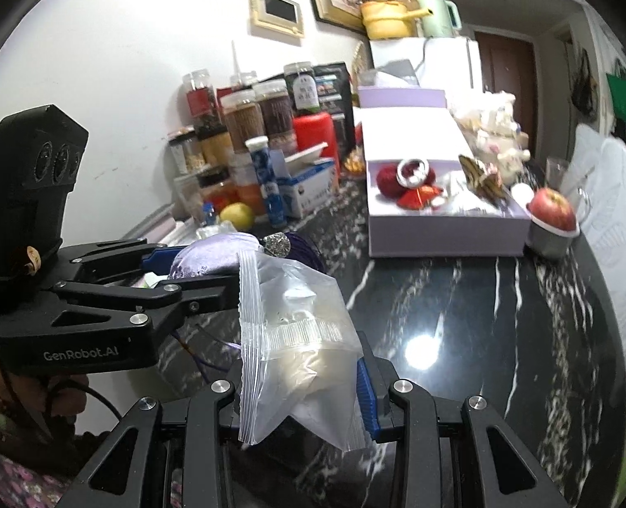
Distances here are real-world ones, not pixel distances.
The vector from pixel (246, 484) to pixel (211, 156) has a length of 52.9 centimetres.
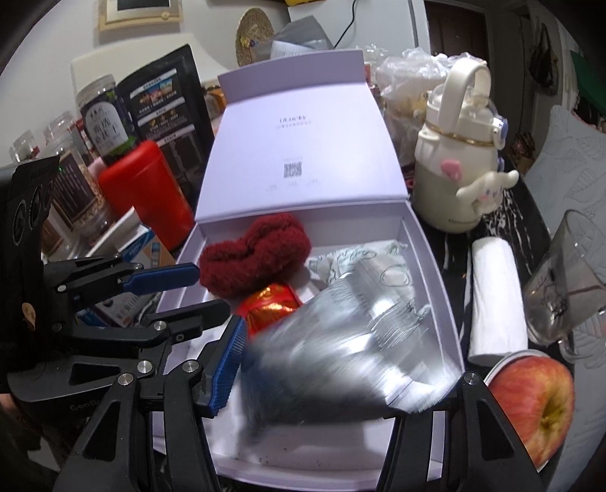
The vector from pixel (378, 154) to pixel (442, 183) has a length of 7.4 centimetres.
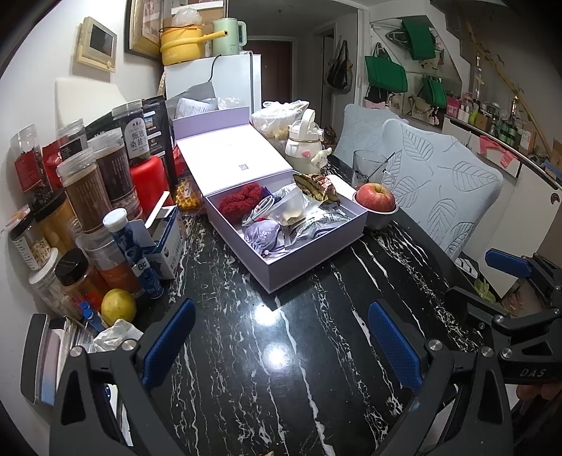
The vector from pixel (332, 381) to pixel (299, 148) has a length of 48.7 centimetres.
